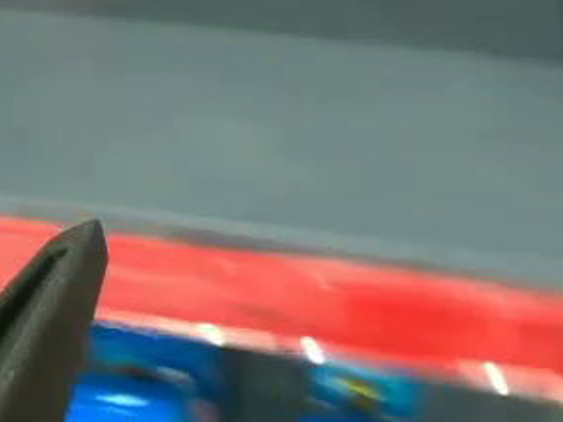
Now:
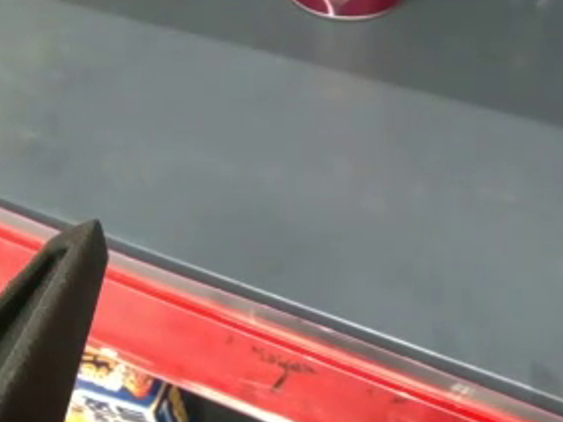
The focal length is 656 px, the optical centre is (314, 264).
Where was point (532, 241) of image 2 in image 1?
[191, 118]
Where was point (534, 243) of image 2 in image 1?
[193, 119]
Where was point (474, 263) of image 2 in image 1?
[137, 142]
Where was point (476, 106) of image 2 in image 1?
[154, 20]
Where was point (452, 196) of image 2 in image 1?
[123, 93]
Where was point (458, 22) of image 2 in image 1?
out of view
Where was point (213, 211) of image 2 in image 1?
out of view
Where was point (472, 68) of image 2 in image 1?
out of view
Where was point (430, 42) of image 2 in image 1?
out of view
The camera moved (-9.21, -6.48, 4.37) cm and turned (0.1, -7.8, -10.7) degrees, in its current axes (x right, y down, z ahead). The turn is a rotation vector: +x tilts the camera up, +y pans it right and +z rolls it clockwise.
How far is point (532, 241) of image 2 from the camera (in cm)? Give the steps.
In image 1: (191, 118)
Lens distortion: small
With the camera's turn undone = (191, 118) rotated by (-0.1, 7.8, 10.7) degrees = (310, 109)
Parallax in x = 310 - 532 = -222 px
Pixels from centre = 310 - 314 = -4 px
Depth = (focal length · move right - pixels from centre · move ahead) / parallax = (656 · (-9.21) - (-4) · 4.37) / (-222) = (-6041.76 - (-17.48)) / (-222) = -6024.28 / (-222) = 27.1 cm
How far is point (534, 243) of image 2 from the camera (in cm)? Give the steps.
In image 1: (193, 119)
Lens distortion: small
With the camera's turn undone = (193, 119) rotated by (-0.1, 7.8, 10.7) degrees = (312, 111)
Parallax in x = 312 - 534 = -222 px
Pixels from centre = 312 - 314 = -2 px
Depth = (focal length · move right - pixels from centre · move ahead) / parallax = (656 · (-9.21) - (-2) · 4.37) / (-222) = (-6041.76 - (-8.74)) / (-222) = -6033.02 / (-222) = 27.2 cm
